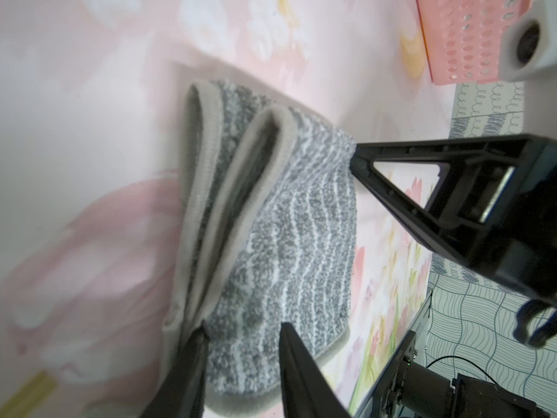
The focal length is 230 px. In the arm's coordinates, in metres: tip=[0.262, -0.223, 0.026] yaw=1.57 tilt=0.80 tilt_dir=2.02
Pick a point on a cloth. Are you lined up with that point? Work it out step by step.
Cloth: at (267, 247)
Where the gripper would land if lowered straight down: (234, 328)
Offset right in the image ≈ 0.022 m
Offset up in the image ≈ 0.029 m
Image right, in the arm's axes = (cos(yaw), sin(yaw)) = (cos(1.57), sin(1.57)) = (0.001, 1.000)
Image up, in the arm's axes = (-sin(yaw), cos(yaw)) = (-1.000, 0.001)
Move = offset right × image right + offset up × image up = 0.022 × (0.001, 1.000) + 0.029 × (-1.000, 0.001) = (-0.029, 0.022) m
Goal = tip + move = (0.262, -0.223) + (-0.029, 0.022) = (0.233, -0.201) m
Length of the move = √((-0.029)² + 0.022²) = 0.036 m
Lined up (within 0.02 m)? 0.036 ≥ 0.02, so no
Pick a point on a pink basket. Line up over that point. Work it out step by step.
Pink basket: at (465, 26)
Where the gripper would land if lowered straight down: (234, 328)
Offset right in the image ≈ 0.311 m
Offset up in the image ≈ 0.203 m
Image right, in the arm's axes = (cos(yaw), sin(yaw)) = (cos(1.57), sin(1.57)) = (0.001, 1.000)
Image up, in the arm's axes = (-sin(yaw), cos(yaw)) = (-1.000, 0.001)
Move = offset right × image right + offset up × image up = 0.311 × (0.001, 1.000) + 0.203 × (-1.000, 0.001) = (-0.203, 0.311) m
Goal = tip + move = (0.262, -0.223) + (-0.203, 0.311) = (0.059, 0.088) m
Length of the move = √((-0.203)² + 0.311²) = 0.371 m
Already lined up (within 0.02 m)? 0.371 ≥ 0.02, so no
